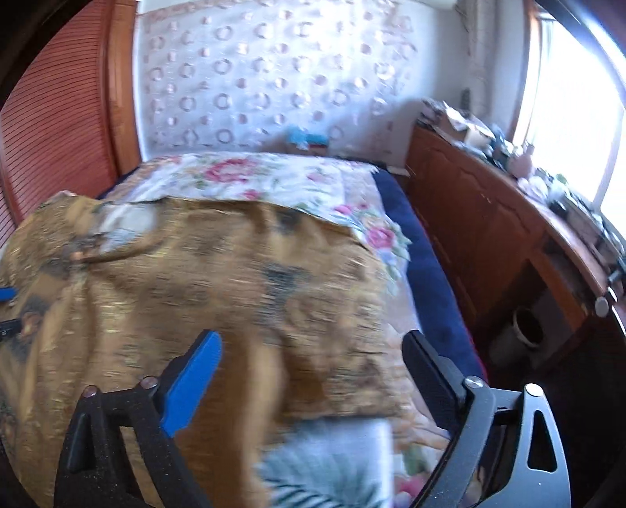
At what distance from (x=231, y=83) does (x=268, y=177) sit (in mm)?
1130

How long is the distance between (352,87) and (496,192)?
1.26 m

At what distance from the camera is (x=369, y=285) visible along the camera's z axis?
235mm

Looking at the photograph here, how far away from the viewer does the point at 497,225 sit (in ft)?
2.73

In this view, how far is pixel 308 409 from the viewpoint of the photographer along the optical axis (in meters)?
0.14

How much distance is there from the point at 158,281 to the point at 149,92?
2204mm

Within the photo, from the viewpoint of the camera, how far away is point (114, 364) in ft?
0.46

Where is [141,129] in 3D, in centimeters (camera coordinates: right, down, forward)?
(-152.8, -124.0, 150.7)

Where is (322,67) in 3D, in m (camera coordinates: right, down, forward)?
(0.077, -1.445, 1.308)

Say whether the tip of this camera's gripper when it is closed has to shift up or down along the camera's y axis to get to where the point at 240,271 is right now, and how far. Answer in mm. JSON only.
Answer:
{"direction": "up", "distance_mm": 32}

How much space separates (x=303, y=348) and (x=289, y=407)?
4.5cm

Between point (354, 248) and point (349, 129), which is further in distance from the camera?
point (349, 129)

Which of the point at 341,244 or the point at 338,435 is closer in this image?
the point at 338,435

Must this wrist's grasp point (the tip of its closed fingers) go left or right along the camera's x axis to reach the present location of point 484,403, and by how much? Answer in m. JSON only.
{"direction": "right", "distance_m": 0.052}

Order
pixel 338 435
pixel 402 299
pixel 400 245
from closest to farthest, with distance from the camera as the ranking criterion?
1. pixel 338 435
2. pixel 402 299
3. pixel 400 245

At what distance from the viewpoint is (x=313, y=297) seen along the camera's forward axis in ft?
0.68

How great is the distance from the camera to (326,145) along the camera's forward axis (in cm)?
156.7

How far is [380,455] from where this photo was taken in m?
0.13

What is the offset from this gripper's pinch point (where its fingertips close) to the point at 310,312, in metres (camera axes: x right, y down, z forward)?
(-0.002, 0.001, 0.067)

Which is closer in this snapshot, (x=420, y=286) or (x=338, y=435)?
(x=338, y=435)

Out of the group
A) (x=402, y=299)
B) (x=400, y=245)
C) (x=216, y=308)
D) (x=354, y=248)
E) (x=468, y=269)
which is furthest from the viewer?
(x=468, y=269)

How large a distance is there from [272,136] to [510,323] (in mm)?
1996

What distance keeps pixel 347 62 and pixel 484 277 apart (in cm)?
165.6

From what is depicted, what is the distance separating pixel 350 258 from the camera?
25.4cm

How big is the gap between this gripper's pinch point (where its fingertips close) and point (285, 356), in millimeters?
48

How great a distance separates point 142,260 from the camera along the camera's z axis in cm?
22.3

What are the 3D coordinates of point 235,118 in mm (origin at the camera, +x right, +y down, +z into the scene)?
(-597, -1165, 1568)
